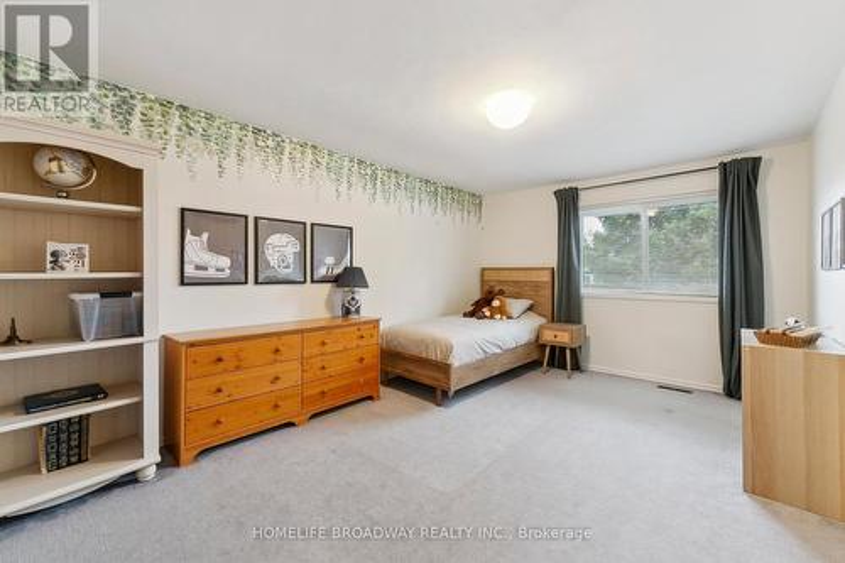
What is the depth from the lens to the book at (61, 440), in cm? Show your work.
Edges: (88, 415), (42, 472)
Physical size across the line of sight ≈ 39.9 cm
Size in the image = sqrt((88 - 42)^2 + (472 - 415)^2) = 73 px
Focal length ≈ 360 px
Distance from the camera = focal length * physical size / size in the image = 360 * 39.9 / 73 = 196.8 cm
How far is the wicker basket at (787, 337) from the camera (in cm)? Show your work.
Edges: (754, 335), (821, 336)
Physical size across the line of sight ≈ 36.0 cm
Size in the image = sqrt((821 - 754)^2 + (336 - 335)^2) = 67 px
Distance from the camera = focal length * physical size / size in the image = 360 * 36.0 / 67 = 193.4 cm
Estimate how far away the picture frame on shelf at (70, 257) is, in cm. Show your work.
Edges: (45, 258), (90, 258)
Physical size across the line of sight ≈ 24.1 cm
Size in the image = 90 - 45 = 45 px
Distance from the camera = focal length * physical size / size in the image = 360 * 24.1 / 45 = 192.8 cm
